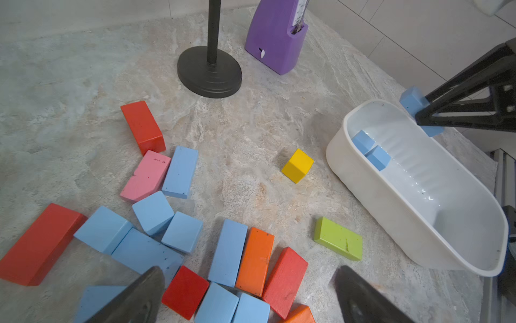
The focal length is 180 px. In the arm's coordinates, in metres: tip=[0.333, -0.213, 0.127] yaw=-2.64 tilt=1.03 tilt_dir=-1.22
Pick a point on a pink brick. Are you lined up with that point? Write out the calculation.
Pink brick: at (144, 184)
Where the gripper would land if lowered straight down: (227, 278)
Offset right in the image ≈ -0.096 m
Offset up in the image ≈ 0.082 m
Image right, in the arm's axes = (cos(yaw), sin(yaw)) = (cos(-2.64), sin(-2.64)) = (-0.877, -0.481)
Image up, in the arm's axes = (-sin(yaw), cos(yaw)) = (0.481, -0.877)
Move = offset right * image right + offset up * image up = -0.096 * (-0.877, -0.481) + 0.082 * (0.481, -0.877) = (0.124, -0.026) m
Goal = tip + move = (0.333, -0.213) + (0.124, -0.026) = (0.457, -0.239) m
Length of the move = sqrt(0.124^2 + (-0.026)^2) = 0.127 m
Lined up (within 0.02 m)? 0.127 >= 0.02, so no
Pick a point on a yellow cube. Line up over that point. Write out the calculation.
Yellow cube: at (298, 166)
Where the gripper would land if lowered straight down: (227, 278)
Offset right in the image ≈ 0.086 m
Offset up in the image ≈ 0.121 m
Image right, in the arm's axes = (cos(yaw), sin(yaw)) = (cos(-2.64), sin(-2.64)) = (-0.877, -0.481)
Image up, in the arm's axes = (-sin(yaw), cos(yaw)) = (0.481, -0.877)
Move = offset right * image right + offset up * image up = 0.086 * (-0.877, -0.481) + 0.121 * (0.481, -0.877) = (-0.017, -0.147) m
Goal = tip + move = (0.333, -0.213) + (-0.017, -0.147) = (0.316, -0.360) m
Length of the move = sqrt((-0.017)^2 + (-0.147)^2) = 0.148 m
Lined up to begin with (within 0.02 m)? 0.148 >= 0.02, so no
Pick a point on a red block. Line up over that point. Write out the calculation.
Red block: at (47, 241)
Where the gripper would land if lowered straight down: (227, 278)
Offset right in the image ≈ -0.157 m
Offset up in the image ≈ 0.025 m
Image right, in the arm's axes = (cos(yaw), sin(yaw)) = (cos(-2.64), sin(-2.64)) = (-0.877, -0.481)
Image up, in the arm's axes = (-sin(yaw), cos(yaw)) = (0.481, -0.877)
Move = offset right * image right + offset up * image up = -0.157 * (-0.877, -0.481) + 0.025 * (0.481, -0.877) = (0.150, 0.054) m
Goal = tip + move = (0.333, -0.213) + (0.150, 0.054) = (0.483, -0.159) m
Length of the move = sqrt(0.150^2 + 0.054^2) = 0.159 m
Lined up to begin with (within 0.02 m)? 0.159 >= 0.02, so no
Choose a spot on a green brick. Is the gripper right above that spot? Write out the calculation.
Green brick: at (339, 239)
Where the gripper would land if lowered straight down: (227, 278)
Offset right in the image ≈ 0.137 m
Offset up in the image ≈ 0.039 m
Image right, in the arm's axes = (cos(yaw), sin(yaw)) = (cos(-2.64), sin(-2.64)) = (-0.877, -0.481)
Image up, in the arm's axes = (-sin(yaw), cos(yaw)) = (0.481, -0.877)
Move = offset right * image right + offset up * image up = 0.137 * (-0.877, -0.481) + 0.039 * (0.481, -0.877) = (-0.101, -0.100) m
Goal = tip + move = (0.333, -0.213) + (-0.101, -0.100) = (0.232, -0.313) m
Length of the move = sqrt((-0.101)^2 + (-0.100)^2) = 0.142 m
Lined up (within 0.02 m)? 0.142 >= 0.02, so no
